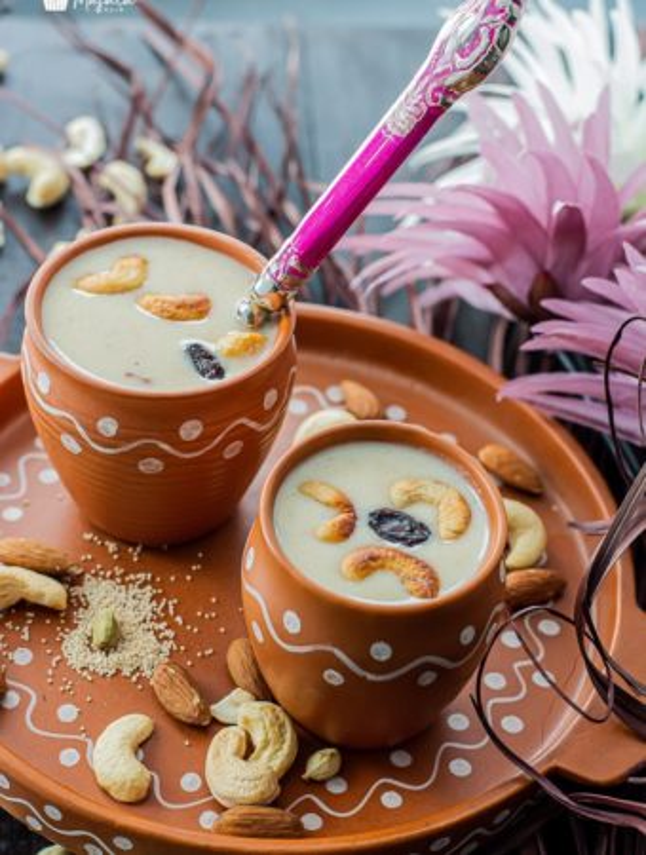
Operator: Determine the physical width of the raisin at (398, 527).
Robot: 0.3 in
Operator: Determine the physical width of the pile of seeds at (132, 626).
Robot: 1.1 in
Operator: Determine the physical width of the small clay cup at (367, 639).
Robot: 2.4 in
Operator: Longest visible extent of the cashew nut at (396, 565)?
Robot: 0.9 in
Operator: What would the raisin at (398, 527) measure tip to tip?
Robot: 0.6 in
Operator: How much distance separates the camera from the small clay cup at (367, 639)?
Robot: 21.2 in
